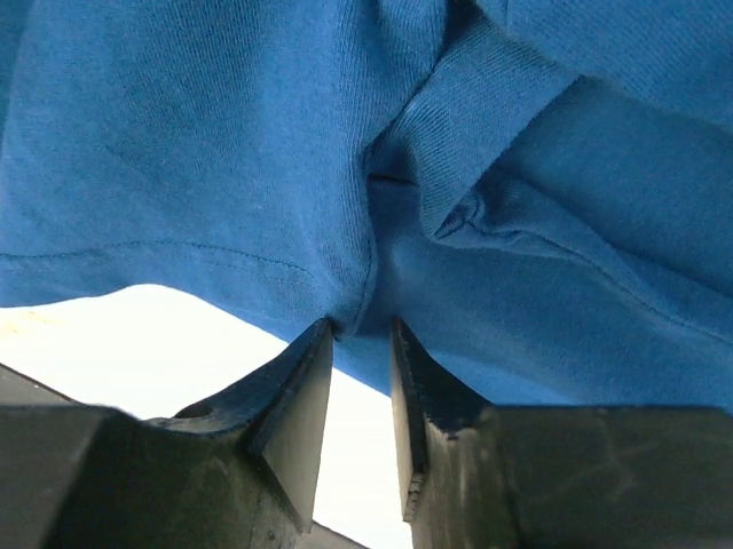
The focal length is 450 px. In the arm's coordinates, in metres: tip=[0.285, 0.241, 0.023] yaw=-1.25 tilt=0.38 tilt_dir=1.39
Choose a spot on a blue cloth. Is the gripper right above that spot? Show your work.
Blue cloth: at (502, 174)
Spot straight below the gripper: (359, 328)
Error right in the image ≈ 0.035 m
Error up in the image ≈ 0.061 m
Image right, in the arm's axes = (cos(yaw), sin(yaw)) = (cos(-1.25), sin(-1.25)) = (0.315, -0.949)
Image up, in the arm's axes = (-sin(yaw), cos(yaw)) = (0.949, 0.315)
Move = error right × image right + error up × image up = 0.035 × (0.315, -0.949) + 0.061 × (0.949, 0.315) = (0.069, -0.014) m
New position = tip + move = (0.285, 0.241) + (0.069, -0.014) = (0.354, 0.227) m
Length of the move = √(0.069² + (-0.014)²) = 0.070 m
Lined up (within 0.02 m)? 0.070 ≥ 0.02, so no
